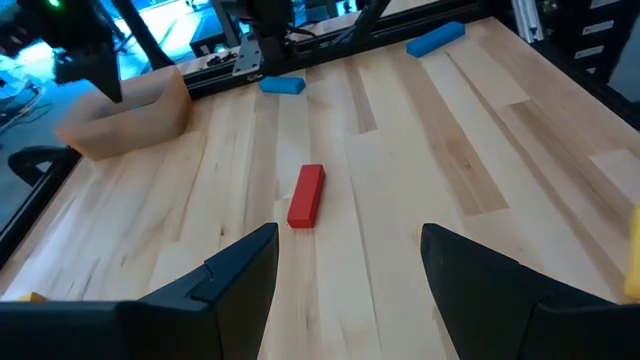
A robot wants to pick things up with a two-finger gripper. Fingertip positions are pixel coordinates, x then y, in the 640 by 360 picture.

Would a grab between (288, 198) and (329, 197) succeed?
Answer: Yes

